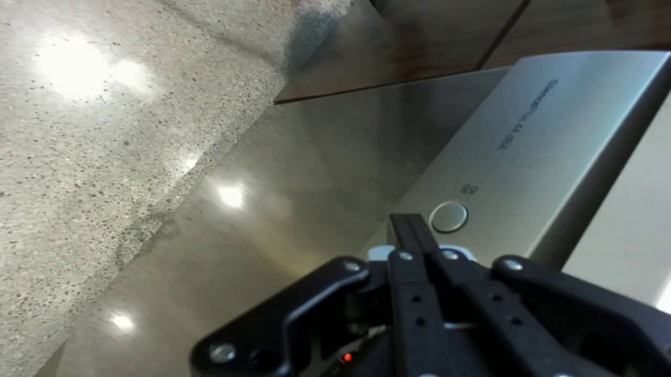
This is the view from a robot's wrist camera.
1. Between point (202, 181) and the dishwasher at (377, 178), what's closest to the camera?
The dishwasher at (377, 178).
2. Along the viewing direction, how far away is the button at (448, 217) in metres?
0.221m.
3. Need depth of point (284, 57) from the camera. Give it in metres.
0.922m.
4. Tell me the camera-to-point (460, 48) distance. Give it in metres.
0.388m.
